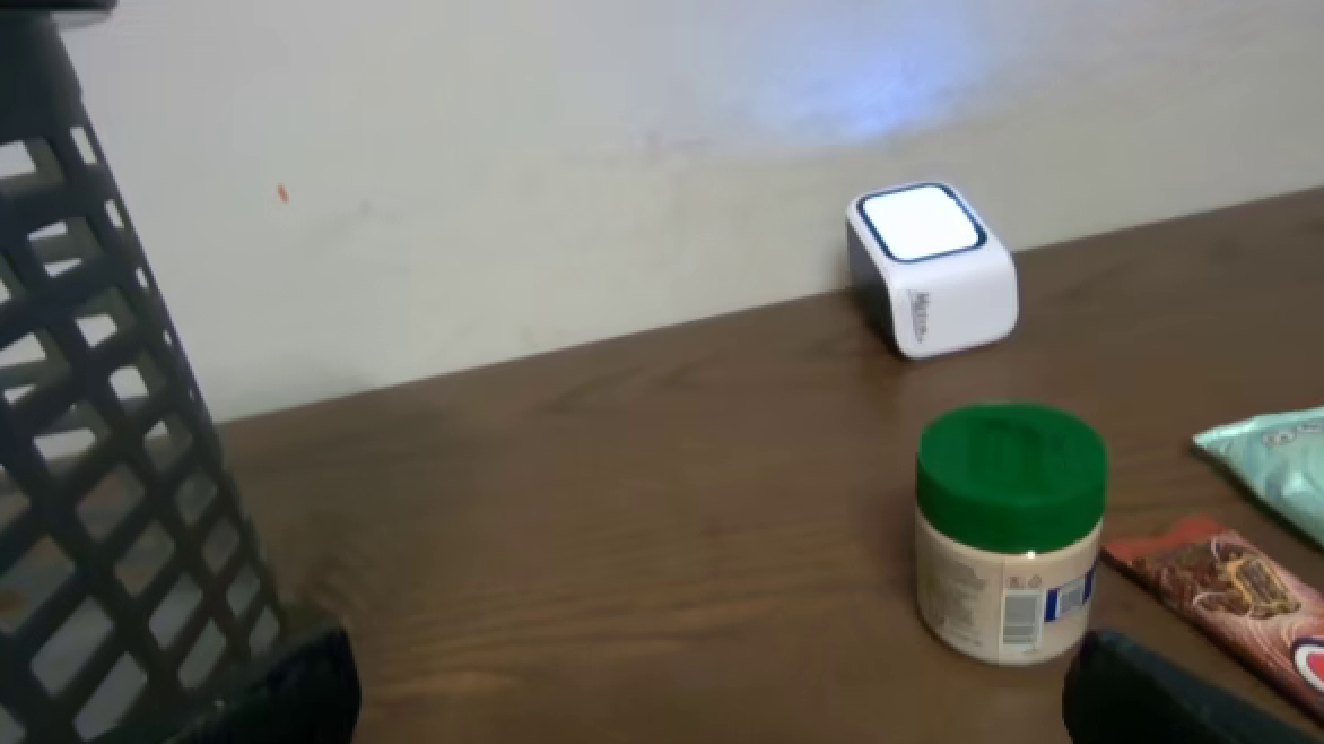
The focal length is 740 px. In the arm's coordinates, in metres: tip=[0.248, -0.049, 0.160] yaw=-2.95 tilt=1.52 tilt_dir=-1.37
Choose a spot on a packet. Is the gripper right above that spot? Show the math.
Packet: pixel (1300, 641)
Going straight down, the gripper lands: below the picture
Offset right in the picture ≈ 0.187 m
Offset up in the picture ≈ 0.114 m
Picture right, in the arm's axes = (cos(yaw), sin(yaw)) = (cos(-2.95), sin(-2.95)) = (-0.982, -0.190)
Picture up, in the arm's axes = (-sin(yaw), cos(yaw)) = (0.190, -0.982)
Move = offset right × picture right + offset up × picture up = 0.187 × (-0.982, -0.190) + 0.114 × (0.190, -0.982) = (-0.162, -0.147) m
Target = tip + move = (0.248, -0.049) + (-0.162, -0.147) = (0.086, -0.196) m
Distance to move = √((-0.162)² + (-0.147)²) = 0.219 m
Lined up (within 0.02 m)? 0.219 ≥ 0.02, so no
